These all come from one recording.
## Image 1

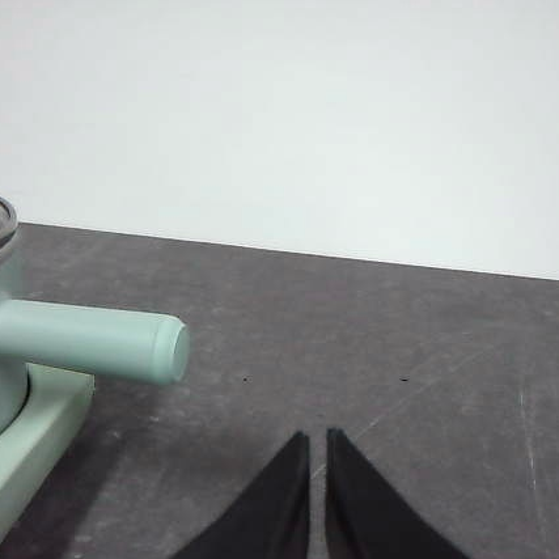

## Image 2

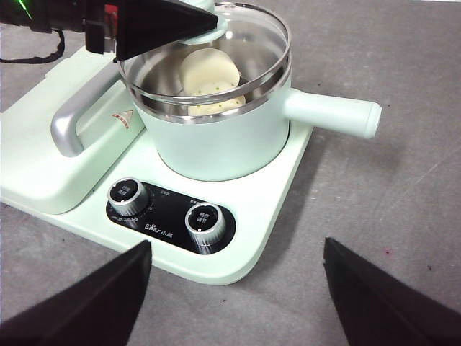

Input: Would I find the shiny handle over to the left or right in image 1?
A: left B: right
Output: A: left
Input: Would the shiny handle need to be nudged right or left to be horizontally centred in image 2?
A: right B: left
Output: A: right
